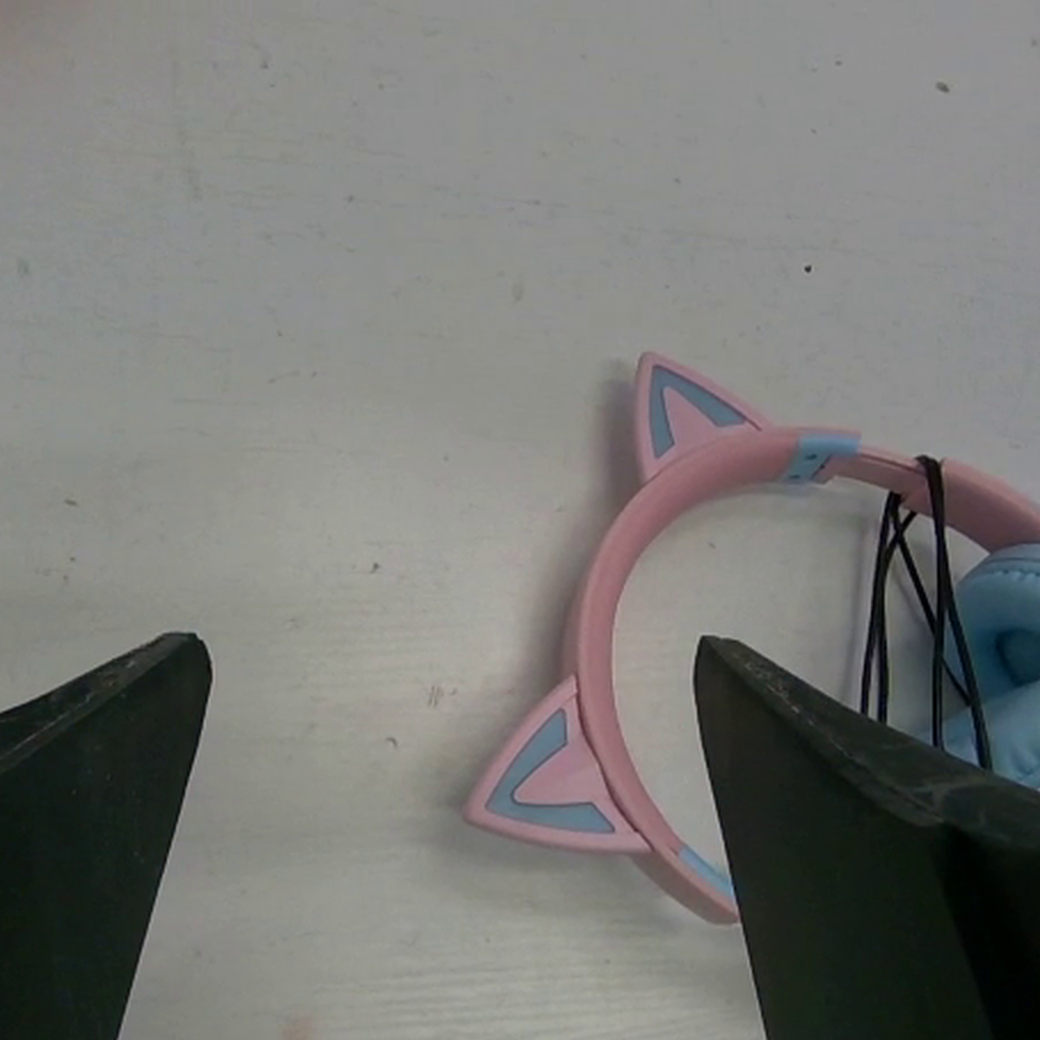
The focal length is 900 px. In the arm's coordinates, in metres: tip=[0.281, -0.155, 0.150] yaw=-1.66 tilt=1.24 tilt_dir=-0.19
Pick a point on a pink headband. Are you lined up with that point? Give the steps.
Pink headband: at (565, 787)
Where the gripper would land if lowered straight down: (342, 753)
Error right in the picture ≈ 0.058 m
Error up in the picture ≈ -0.011 m
Picture right, in the arm's axes = (cos(yaw), sin(yaw)) = (cos(-1.66), sin(-1.66)) = (-0.089, -0.996)
Picture up, in the arm's axes = (-sin(yaw), cos(yaw)) = (0.996, -0.089)
Move = error right × picture right + error up × picture up = 0.058 × (-0.089, -0.996) + (-0.011) × (0.996, -0.089) = (-0.016, -0.057) m
Target = tip + move = (0.281, -0.155) + (-0.016, -0.057) = (0.265, -0.212) m
Distance to move = √((-0.016)² + (-0.057)²) = 0.059 m
Lined up (within 0.02 m)? 0.059 ≥ 0.02, so no
